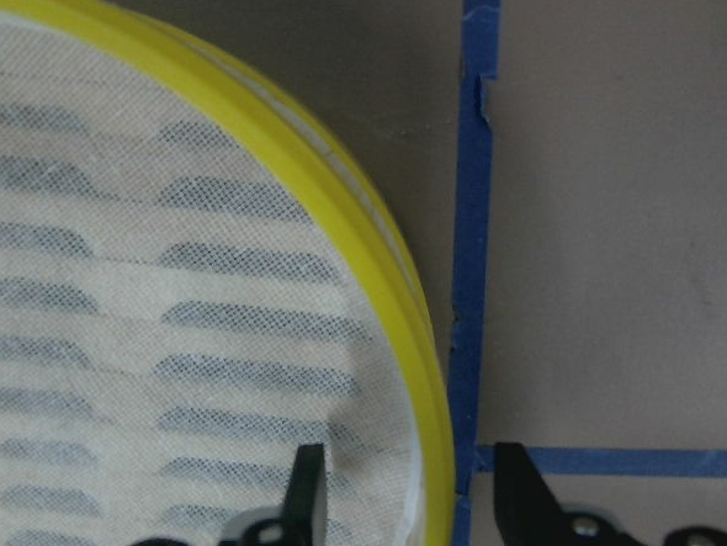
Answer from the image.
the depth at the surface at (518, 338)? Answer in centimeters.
17.6 centimeters.

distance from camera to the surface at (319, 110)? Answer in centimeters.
16.1 centimeters.

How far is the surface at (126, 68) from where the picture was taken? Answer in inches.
5.1 inches.

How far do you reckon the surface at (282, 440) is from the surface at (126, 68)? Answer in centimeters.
10.3 centimeters.

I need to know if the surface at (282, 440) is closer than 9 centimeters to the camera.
No.

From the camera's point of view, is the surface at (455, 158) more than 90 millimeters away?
Yes.

